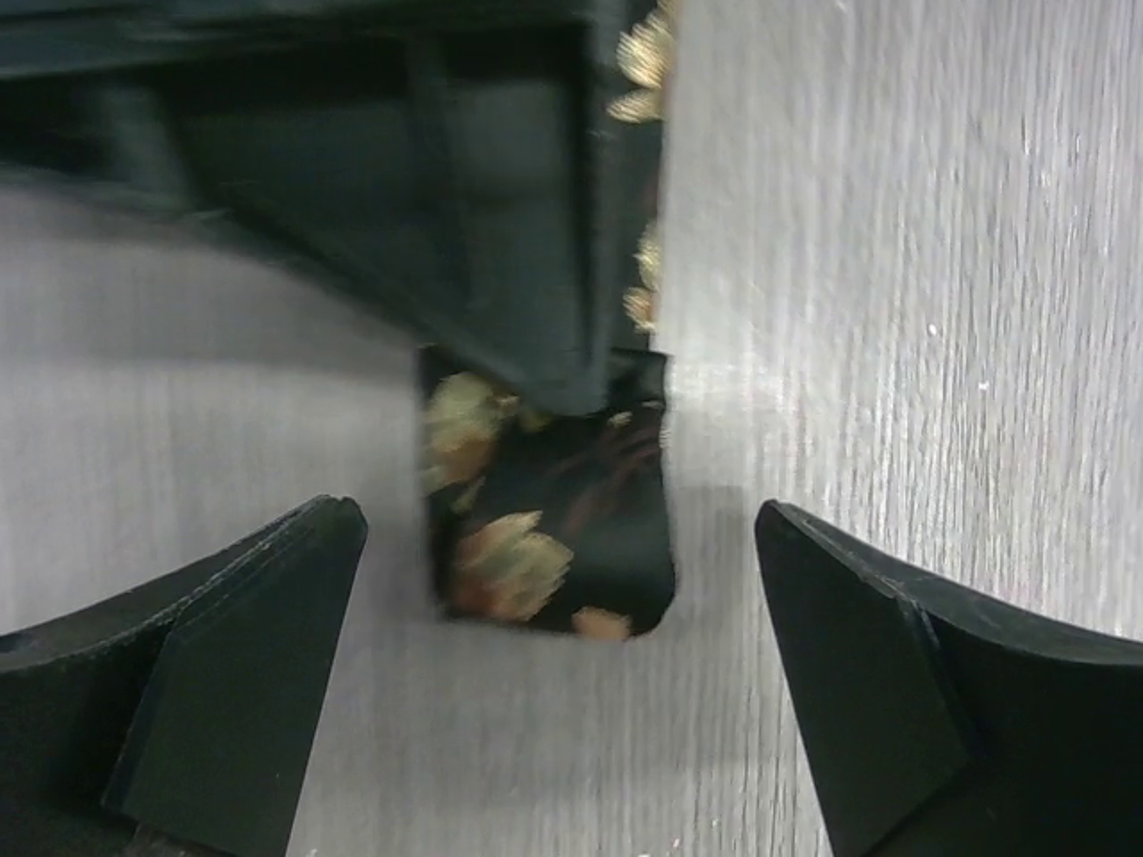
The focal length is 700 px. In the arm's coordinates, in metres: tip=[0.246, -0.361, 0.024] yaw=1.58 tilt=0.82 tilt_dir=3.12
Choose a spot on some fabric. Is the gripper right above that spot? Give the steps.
Fabric: pixel (549, 522)
Spot straight below the gripper: (557, 518)
Offset right in the image: about -0.001 m
Offset up in the image: about 0.000 m
Image right, in the arm's axes = (cos(yaw), sin(yaw)) = (cos(1.58), sin(1.58)) = (-0.009, 1.000)
Image up, in the arm's axes = (-sin(yaw), cos(yaw)) = (-1.000, -0.009)
Move = offset right * image right + offset up * image up = -0.001 * (-0.009, 1.000) + 0.000 * (-1.000, -0.009) = (0.000, -0.001) m
New position = tip + move = (0.246, -0.361) + (0.000, -0.001) = (0.246, -0.362) m
Length of the move = sqrt(0.000^2 + (-0.001)^2) = 0.001 m
Lined up (within 0.02 m)? 0.001 < 0.02, so yes
